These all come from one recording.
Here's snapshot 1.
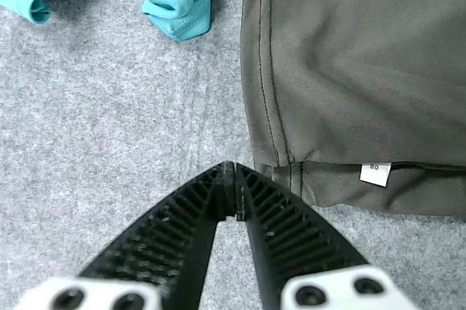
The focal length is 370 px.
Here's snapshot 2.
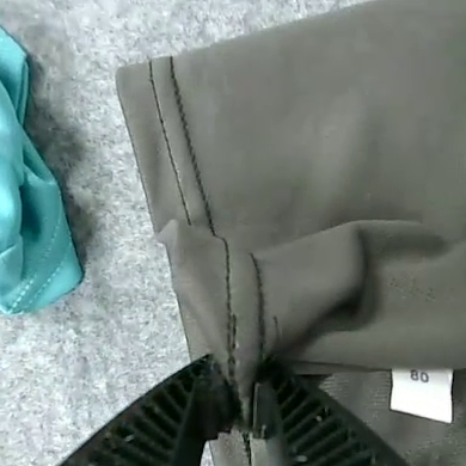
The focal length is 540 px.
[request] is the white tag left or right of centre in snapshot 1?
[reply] Right.
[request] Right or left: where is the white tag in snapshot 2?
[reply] Right.
